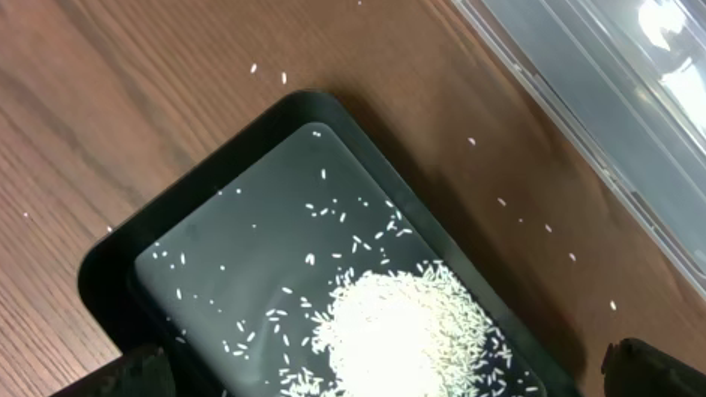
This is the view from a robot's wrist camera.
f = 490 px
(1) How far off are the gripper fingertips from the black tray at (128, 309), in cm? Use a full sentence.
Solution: Measured from the fingertips, the black tray at (128, 309) is 27 cm away.
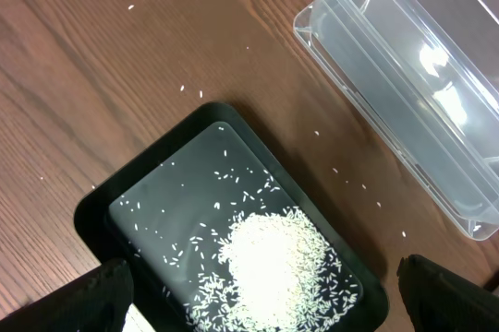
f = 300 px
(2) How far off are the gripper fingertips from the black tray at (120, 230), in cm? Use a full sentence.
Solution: Measured from the fingertips, the black tray at (120, 230) is 27 cm away.
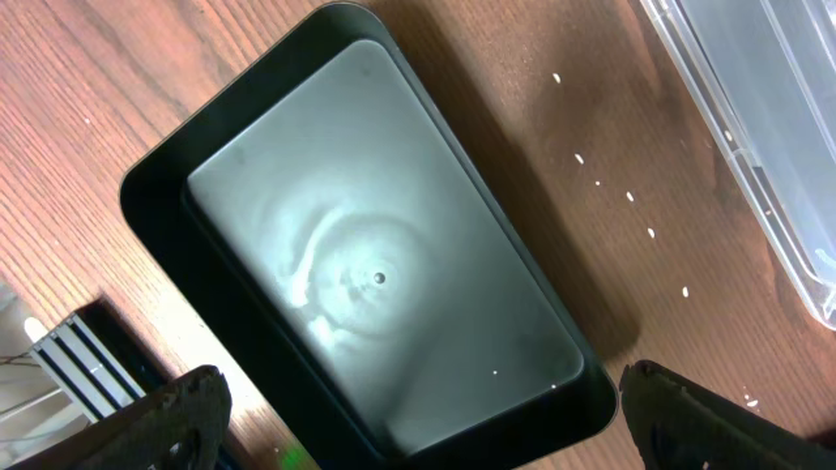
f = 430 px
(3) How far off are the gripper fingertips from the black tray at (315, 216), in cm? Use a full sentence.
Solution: Measured from the fingertips, the black tray at (315, 216) is 19 cm away.
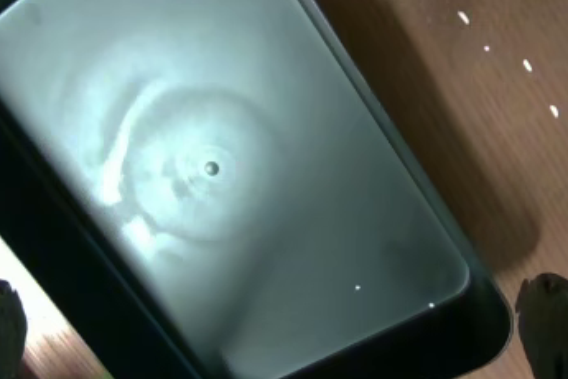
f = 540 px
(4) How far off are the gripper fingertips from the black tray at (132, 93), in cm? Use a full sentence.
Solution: Measured from the fingertips, the black tray at (132, 93) is 19 cm away.
